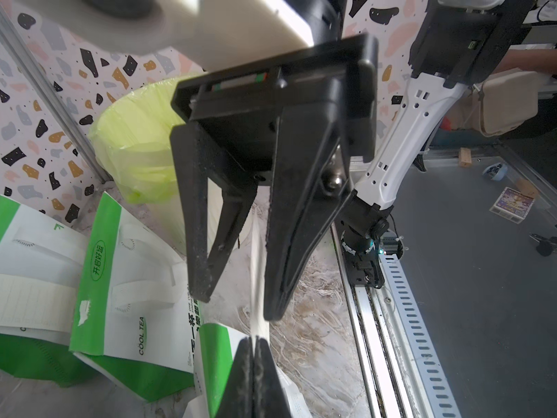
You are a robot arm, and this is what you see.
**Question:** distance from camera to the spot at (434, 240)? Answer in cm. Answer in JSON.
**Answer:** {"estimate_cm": 58.9}

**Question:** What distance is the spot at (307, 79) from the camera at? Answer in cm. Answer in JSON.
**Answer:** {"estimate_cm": 9.4}

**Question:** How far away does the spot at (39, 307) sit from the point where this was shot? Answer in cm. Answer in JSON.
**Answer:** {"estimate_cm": 28.5}

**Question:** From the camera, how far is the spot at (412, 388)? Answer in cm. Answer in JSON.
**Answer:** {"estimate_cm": 39.7}

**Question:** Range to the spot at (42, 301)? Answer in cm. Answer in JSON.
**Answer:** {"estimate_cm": 29.2}

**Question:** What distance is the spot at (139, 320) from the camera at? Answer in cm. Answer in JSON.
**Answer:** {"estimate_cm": 26.1}

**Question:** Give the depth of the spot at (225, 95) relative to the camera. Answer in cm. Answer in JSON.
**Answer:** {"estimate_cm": 10.7}

